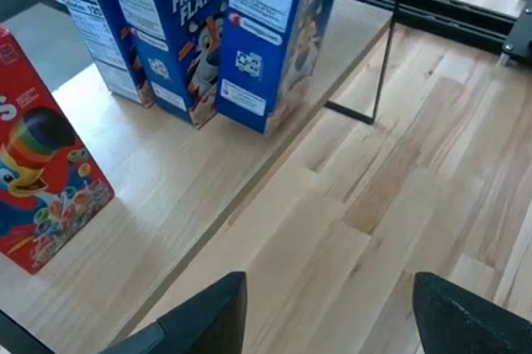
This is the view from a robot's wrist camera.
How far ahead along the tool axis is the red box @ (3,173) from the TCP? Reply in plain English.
Measured along the approach axis, the fingertips are short of the red box @ (3,173) by 96 mm.
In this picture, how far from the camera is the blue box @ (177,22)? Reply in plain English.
The distance between the lens and the blue box @ (177,22) is 240 mm.
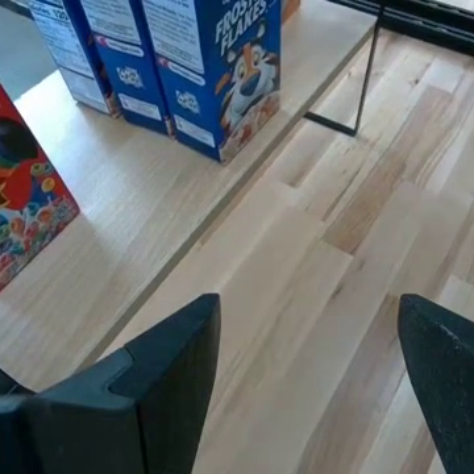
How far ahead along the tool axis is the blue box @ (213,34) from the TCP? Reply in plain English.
Measured along the approach axis, the fingertips are short of the blue box @ (213,34) by 146 mm.
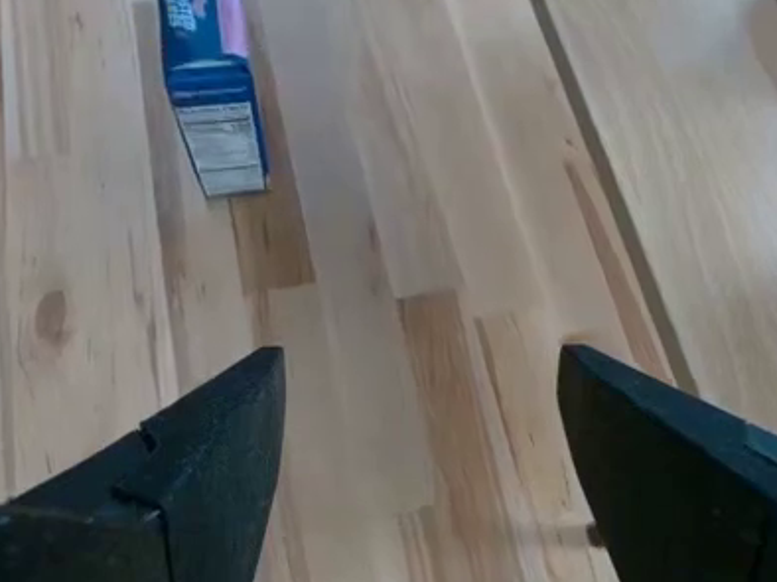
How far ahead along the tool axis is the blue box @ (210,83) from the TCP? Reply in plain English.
Measured along the approach axis, the fingertips are short of the blue box @ (210,83) by 209 mm.
